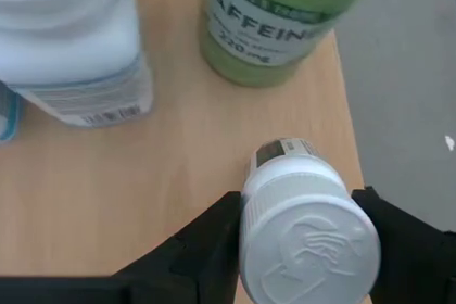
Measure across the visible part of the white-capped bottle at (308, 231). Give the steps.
Physical size ≈ 3.1 cm
Opposite edges: (240, 231), (377, 231)
Size in the image = 377 − 240 = 137 px
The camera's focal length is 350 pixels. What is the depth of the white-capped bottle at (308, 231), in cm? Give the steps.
Distance from the camera = focal length × physical size / size in the image = 350 × 3.1 / 137 = 7.9 cm
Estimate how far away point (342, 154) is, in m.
0.157
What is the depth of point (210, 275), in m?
0.066
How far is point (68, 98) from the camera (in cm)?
9.1
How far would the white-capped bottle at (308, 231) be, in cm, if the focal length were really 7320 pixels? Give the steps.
Distance from the camera = focal length × physical size / size in the image = 7320 × 3.1 / 137 = 165.6 cm
